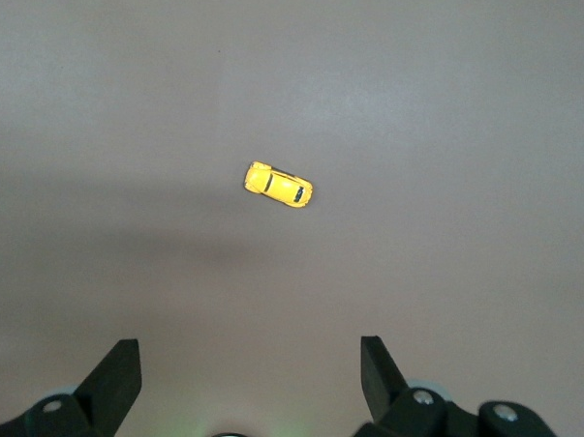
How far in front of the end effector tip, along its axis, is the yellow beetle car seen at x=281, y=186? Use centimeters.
That'd be 41.1cm.

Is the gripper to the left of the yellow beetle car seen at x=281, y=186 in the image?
yes

